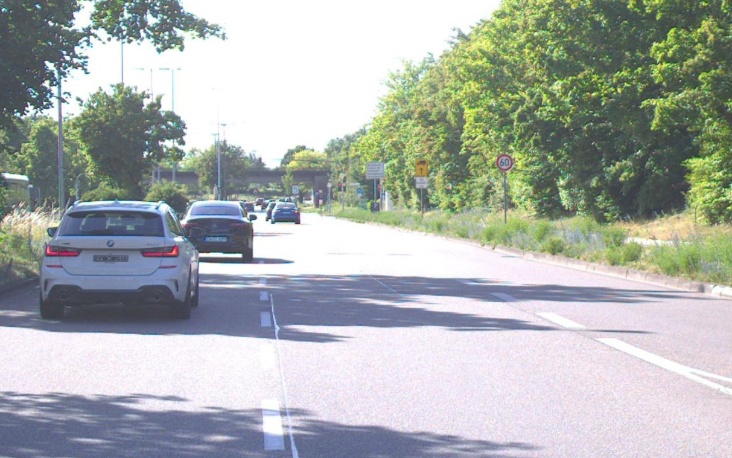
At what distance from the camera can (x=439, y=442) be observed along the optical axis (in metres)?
12.8

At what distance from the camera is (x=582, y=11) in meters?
52.9

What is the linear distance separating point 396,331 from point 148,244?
3.11 m

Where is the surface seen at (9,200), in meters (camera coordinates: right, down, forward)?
(-6.00, -0.47, 35.07)

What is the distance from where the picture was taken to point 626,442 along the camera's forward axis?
12.8m

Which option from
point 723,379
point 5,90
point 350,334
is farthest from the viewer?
point 5,90

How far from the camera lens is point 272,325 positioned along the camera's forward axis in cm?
2391

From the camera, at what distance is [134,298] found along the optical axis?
24.1 meters

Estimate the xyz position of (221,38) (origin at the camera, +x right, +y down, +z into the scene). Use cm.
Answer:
(-329, -429, 4706)

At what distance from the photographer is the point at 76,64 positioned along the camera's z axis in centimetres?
3516

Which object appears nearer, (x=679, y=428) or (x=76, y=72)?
(x=679, y=428)

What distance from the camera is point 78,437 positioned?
511 inches

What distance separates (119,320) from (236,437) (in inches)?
466

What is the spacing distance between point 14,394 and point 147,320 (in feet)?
29.8

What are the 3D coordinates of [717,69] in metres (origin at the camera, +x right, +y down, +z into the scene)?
(8.00, -3.62, 46.88)

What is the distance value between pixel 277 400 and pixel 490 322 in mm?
10248

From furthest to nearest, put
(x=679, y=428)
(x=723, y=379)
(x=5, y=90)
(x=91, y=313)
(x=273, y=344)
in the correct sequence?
(x=5, y=90), (x=91, y=313), (x=273, y=344), (x=723, y=379), (x=679, y=428)

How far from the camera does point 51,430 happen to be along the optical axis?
13.4 m

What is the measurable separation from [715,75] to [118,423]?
3481cm

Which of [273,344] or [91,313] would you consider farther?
[91,313]

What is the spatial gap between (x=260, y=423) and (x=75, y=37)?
843 inches

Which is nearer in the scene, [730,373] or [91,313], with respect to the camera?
[730,373]

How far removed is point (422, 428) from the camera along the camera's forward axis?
1358 cm
